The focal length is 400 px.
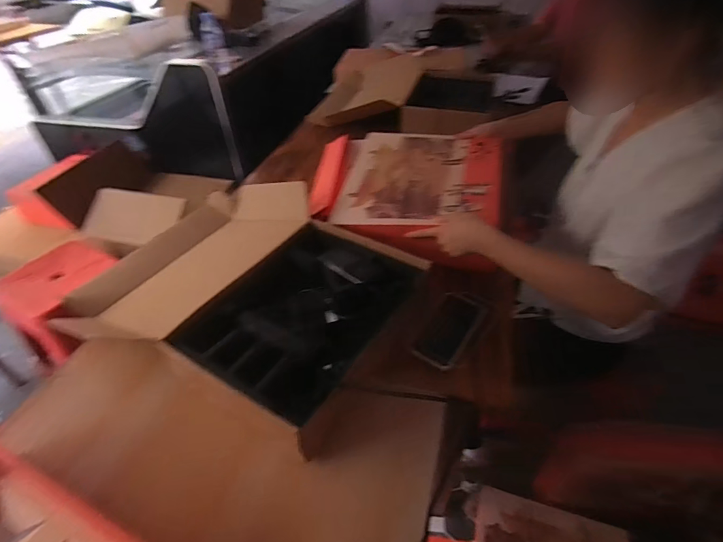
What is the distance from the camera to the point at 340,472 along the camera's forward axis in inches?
20.04

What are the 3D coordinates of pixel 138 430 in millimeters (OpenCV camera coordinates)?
(-317, 227, 568)

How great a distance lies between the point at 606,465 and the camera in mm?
1310

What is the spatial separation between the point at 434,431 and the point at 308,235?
413mm

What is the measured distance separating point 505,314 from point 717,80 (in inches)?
17.95

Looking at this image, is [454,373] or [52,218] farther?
[52,218]

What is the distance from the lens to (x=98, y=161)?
168.1 centimetres

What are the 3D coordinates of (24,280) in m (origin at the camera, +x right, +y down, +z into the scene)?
(-1.060, 0.029, 1.256)

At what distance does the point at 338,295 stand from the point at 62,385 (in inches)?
17.76

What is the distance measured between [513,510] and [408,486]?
89.4 cm

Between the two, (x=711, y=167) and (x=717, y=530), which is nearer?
(x=711, y=167)

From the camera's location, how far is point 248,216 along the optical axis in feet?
3.03

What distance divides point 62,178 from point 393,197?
149.1 cm

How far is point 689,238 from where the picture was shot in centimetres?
54.2

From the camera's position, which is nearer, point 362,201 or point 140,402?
point 140,402

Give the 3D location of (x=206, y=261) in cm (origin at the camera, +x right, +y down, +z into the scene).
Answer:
(-33.7, -2.1, 86.9)

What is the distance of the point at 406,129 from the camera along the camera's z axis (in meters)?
1.27

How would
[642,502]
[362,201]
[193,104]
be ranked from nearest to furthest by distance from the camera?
[362,201] → [642,502] → [193,104]

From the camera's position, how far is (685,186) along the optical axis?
0.54 m

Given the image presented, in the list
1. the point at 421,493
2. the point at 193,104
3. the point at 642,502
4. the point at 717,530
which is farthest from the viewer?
the point at 193,104

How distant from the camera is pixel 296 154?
121.9 centimetres

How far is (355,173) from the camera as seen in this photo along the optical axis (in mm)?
942

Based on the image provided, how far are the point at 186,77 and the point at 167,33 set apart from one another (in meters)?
0.31
